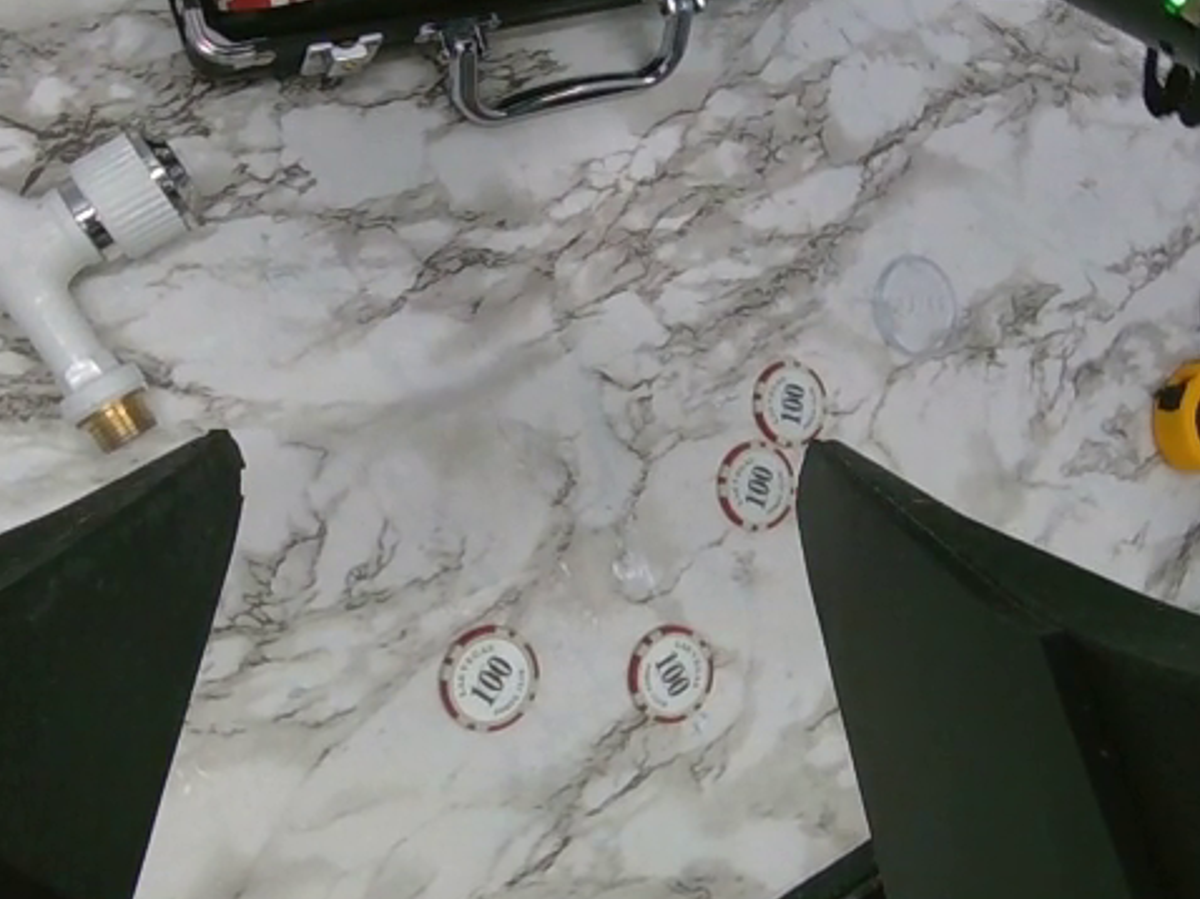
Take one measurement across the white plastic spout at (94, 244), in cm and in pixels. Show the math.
Actual span ~ 7.1 cm
Edges: (11, 314), (181, 172)
Apparent span = sqrt((181 - 11)**2 + (314 - 172)**2) = 222 px
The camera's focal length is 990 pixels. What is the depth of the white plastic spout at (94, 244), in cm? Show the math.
Depth = focal length * actual span / apparent span = 990 * 7.1 / 222 = 31.7 cm
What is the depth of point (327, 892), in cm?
35.5
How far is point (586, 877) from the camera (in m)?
0.395
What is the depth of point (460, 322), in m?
0.397
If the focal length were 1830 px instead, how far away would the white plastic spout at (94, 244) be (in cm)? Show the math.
Depth = focal length * actual span / apparent span = 1830 * 7.1 / 222 = 58.5 cm
